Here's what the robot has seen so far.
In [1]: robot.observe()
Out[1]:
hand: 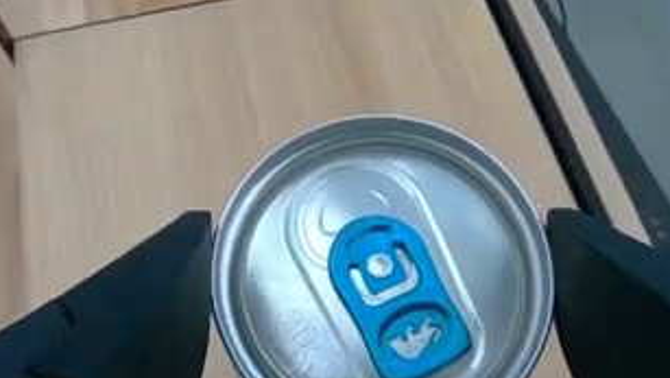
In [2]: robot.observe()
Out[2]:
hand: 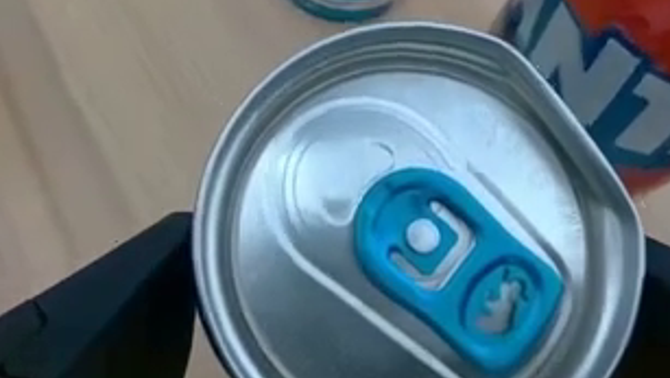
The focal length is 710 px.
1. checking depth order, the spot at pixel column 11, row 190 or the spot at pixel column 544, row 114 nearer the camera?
the spot at pixel column 544, row 114
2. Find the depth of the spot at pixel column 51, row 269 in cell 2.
256 mm
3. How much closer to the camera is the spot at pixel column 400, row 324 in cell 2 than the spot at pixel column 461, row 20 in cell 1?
211 mm
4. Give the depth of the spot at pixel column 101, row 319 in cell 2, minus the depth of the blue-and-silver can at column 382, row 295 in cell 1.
-37 mm
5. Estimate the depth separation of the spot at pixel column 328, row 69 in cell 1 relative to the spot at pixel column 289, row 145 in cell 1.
167 mm
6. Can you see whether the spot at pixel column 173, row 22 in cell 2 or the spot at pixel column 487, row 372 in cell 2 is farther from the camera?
the spot at pixel column 173, row 22 in cell 2
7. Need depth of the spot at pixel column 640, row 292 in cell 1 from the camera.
82 mm
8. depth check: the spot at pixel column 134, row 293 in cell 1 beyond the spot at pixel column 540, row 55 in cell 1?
no
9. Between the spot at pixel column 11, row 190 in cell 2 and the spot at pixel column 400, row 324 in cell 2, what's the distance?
220 mm
